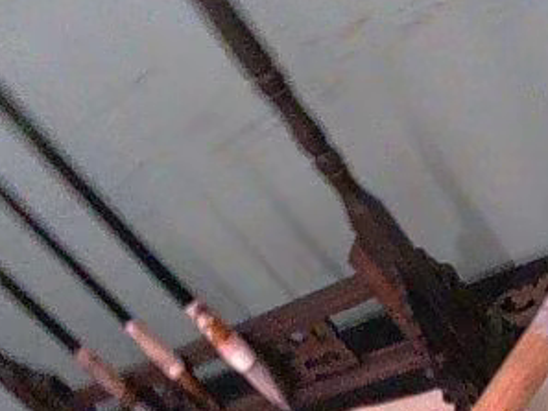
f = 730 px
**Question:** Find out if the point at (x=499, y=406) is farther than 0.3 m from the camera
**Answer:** No.

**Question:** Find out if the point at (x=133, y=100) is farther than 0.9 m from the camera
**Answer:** No.

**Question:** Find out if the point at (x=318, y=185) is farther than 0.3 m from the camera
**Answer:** Yes.

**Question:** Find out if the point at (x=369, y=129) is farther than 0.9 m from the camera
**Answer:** No.

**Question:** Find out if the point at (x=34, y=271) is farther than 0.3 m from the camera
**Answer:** Yes.

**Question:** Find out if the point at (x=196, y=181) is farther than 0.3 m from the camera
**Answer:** Yes.

